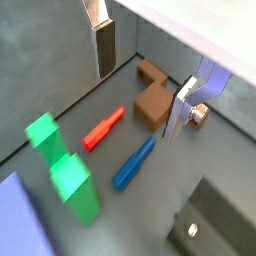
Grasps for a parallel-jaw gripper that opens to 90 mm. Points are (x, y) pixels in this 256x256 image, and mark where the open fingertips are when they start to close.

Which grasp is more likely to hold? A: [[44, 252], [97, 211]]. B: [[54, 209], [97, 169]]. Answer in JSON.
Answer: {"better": "B", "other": "slips"}

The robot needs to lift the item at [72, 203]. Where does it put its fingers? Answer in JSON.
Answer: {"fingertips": [[58, 209], [93, 170]]}

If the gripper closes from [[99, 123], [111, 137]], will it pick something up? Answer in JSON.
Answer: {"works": true}

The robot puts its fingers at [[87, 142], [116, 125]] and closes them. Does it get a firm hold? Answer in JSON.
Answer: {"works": false, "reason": "too_narrow"}

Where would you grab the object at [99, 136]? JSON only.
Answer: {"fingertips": [[99, 116], [111, 144]]}

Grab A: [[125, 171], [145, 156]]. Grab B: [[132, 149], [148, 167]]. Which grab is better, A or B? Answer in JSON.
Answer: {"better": "B", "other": "too_narrow"}

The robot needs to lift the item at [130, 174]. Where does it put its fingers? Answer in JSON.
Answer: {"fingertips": [[126, 154], [144, 174]]}

